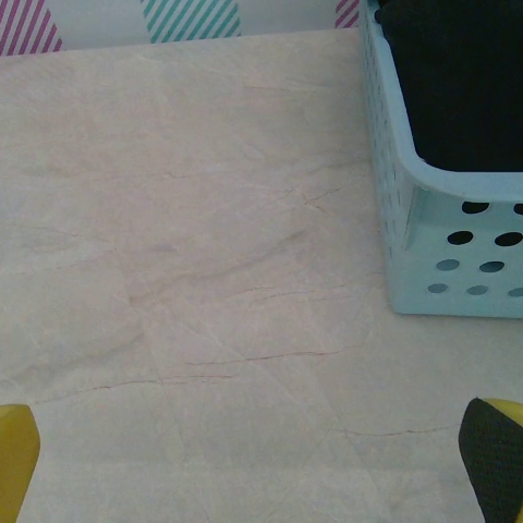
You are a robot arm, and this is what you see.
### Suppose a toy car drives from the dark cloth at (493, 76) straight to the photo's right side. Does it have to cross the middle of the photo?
no

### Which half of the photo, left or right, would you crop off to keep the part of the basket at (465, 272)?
left

